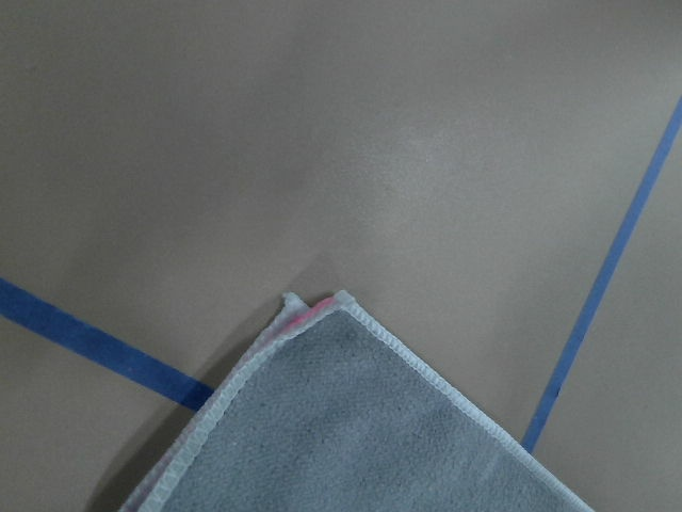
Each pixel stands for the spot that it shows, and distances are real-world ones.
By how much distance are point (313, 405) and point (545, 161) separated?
167 millimetres

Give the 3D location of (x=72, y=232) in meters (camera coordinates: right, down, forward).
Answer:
(-0.090, -0.009, 0.166)

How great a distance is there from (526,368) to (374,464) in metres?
0.096

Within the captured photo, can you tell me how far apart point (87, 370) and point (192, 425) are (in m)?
0.042

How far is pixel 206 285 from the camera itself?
186mm

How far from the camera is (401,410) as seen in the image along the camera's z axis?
0.221m

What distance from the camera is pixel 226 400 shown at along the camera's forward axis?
189 mm

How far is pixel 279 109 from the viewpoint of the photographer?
0.194 meters

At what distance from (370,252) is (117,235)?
3.93 inches

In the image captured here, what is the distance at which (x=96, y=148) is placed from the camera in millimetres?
168

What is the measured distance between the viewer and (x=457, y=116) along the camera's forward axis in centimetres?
23.0

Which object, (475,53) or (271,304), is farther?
(475,53)

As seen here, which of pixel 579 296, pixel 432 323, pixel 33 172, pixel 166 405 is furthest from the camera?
pixel 579 296

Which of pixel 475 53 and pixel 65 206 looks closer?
pixel 65 206

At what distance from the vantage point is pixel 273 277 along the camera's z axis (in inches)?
7.74

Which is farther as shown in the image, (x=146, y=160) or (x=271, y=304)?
(x=271, y=304)

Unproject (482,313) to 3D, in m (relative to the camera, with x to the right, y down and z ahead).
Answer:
(0.069, 0.027, 0.241)

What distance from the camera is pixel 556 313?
261mm

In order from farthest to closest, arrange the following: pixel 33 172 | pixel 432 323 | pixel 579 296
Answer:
pixel 579 296 > pixel 432 323 > pixel 33 172

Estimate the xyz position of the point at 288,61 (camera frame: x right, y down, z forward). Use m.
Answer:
(-0.021, -0.077, 0.195)

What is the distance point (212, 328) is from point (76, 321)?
0.046 meters

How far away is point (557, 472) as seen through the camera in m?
0.268

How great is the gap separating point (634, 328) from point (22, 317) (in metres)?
0.304
